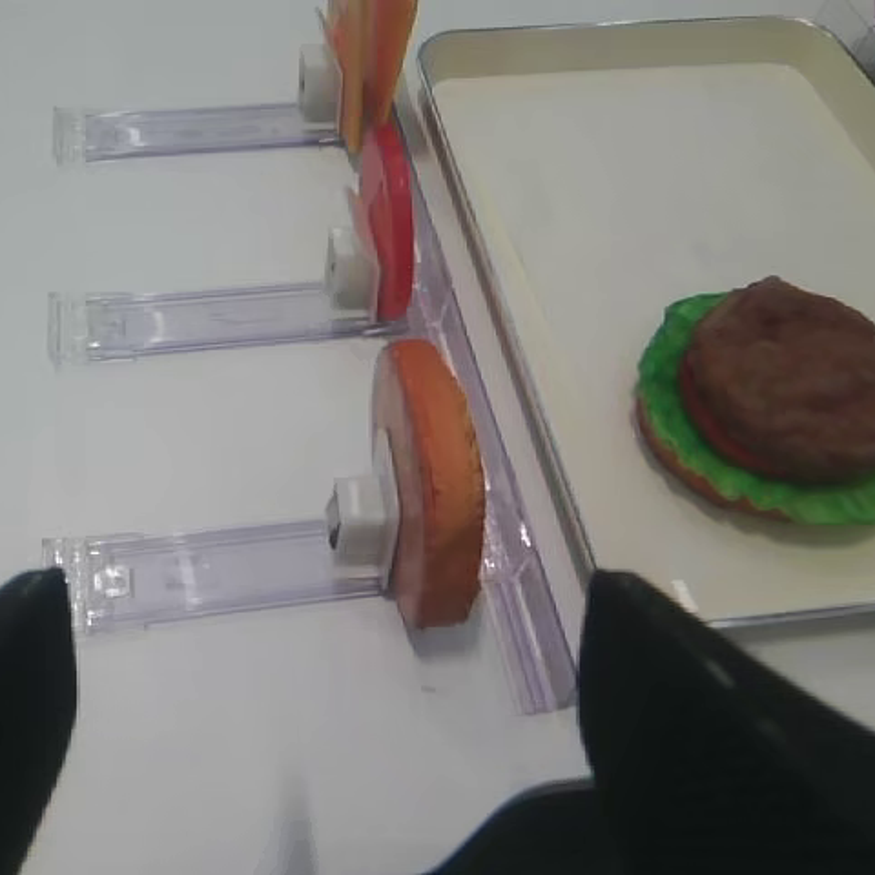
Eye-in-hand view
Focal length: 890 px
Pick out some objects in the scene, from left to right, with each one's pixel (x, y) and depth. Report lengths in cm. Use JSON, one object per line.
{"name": "orange toy cheese slice", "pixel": [352, 82], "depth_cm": 44.9}
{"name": "red toy tomato slice", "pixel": [385, 172], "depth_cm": 35.7}
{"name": "red toy tomato slice", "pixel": [699, 414], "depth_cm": 35.4}

